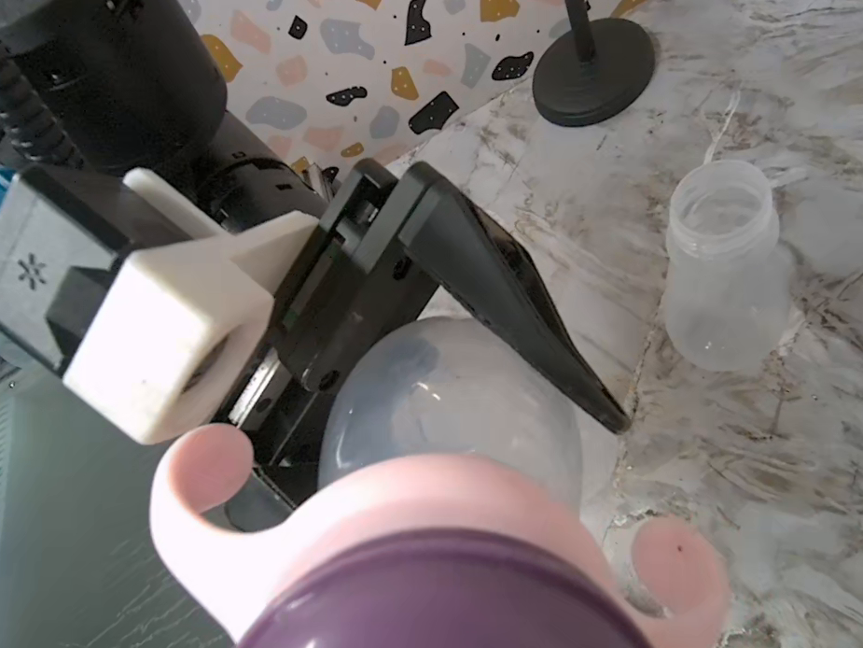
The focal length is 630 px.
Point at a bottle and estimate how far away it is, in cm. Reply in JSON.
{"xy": [724, 305], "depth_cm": 38.1}
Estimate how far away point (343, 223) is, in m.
0.186
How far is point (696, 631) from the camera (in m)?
0.136
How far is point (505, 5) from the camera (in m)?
0.651
